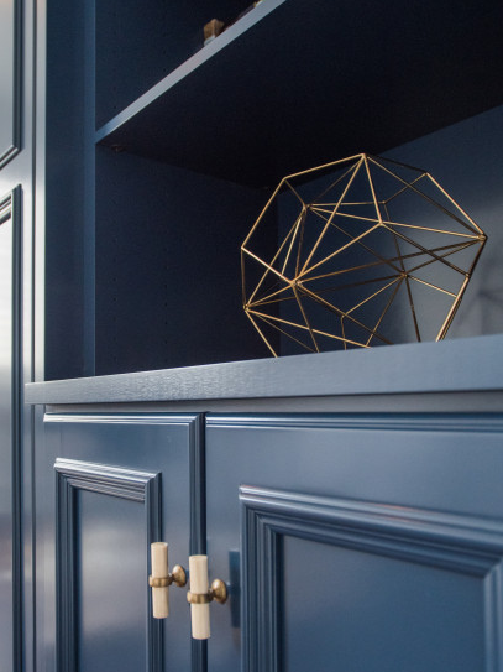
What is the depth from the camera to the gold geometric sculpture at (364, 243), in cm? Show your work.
Opposite edges: (240, 250), (483, 250)
Actual size across the line of sight ≈ 35.7 cm
Size in pixels = 483 − 240 = 243 px
Focal length ≈ 670 px
Distance from the camera = focal length × actual size ÷ size in pixels = 670 × 35.7 ÷ 243 = 98.4 cm
